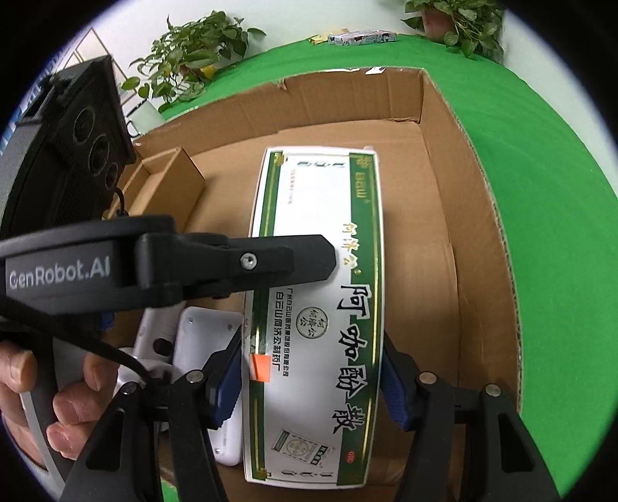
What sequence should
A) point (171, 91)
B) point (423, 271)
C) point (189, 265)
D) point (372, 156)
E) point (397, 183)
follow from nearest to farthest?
point (189, 265)
point (372, 156)
point (423, 271)
point (397, 183)
point (171, 91)

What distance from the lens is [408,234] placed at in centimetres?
16.5

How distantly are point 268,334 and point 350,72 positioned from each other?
28.2cm

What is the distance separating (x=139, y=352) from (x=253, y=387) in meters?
0.095

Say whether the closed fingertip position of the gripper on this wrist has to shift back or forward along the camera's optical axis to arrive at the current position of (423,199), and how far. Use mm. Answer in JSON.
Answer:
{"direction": "forward", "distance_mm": 46}

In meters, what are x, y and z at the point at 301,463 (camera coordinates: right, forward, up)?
(-0.005, 0.086, -0.096)

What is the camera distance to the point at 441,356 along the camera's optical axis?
0.124 meters

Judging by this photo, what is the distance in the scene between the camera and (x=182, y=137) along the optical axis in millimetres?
288

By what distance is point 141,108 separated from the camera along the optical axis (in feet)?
1.398

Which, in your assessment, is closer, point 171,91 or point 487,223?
point 487,223

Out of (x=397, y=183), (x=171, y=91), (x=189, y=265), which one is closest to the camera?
(x=189, y=265)

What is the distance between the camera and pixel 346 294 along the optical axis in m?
0.108

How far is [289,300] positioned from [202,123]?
1.020 ft

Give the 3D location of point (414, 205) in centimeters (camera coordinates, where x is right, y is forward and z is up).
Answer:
(8.2, 17.5, 4.9)

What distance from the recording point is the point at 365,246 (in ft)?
0.371

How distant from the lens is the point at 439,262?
5.85 inches

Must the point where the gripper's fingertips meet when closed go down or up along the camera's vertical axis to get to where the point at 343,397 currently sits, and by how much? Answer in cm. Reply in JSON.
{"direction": "down", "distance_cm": 2.3}

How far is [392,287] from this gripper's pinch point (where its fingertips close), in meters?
0.061

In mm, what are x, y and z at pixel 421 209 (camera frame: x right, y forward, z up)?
(87, 172, 46)

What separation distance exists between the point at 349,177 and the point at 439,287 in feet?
0.301

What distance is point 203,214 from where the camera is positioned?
0.233 metres

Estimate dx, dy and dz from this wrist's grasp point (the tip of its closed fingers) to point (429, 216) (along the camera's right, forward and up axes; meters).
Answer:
(0.090, 0.037, 0.075)

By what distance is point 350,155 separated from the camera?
0.417ft

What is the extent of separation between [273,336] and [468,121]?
0.345 metres

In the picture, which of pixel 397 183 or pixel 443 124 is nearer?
pixel 443 124

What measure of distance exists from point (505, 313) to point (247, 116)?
33.9 cm

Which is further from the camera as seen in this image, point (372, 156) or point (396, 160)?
point (396, 160)
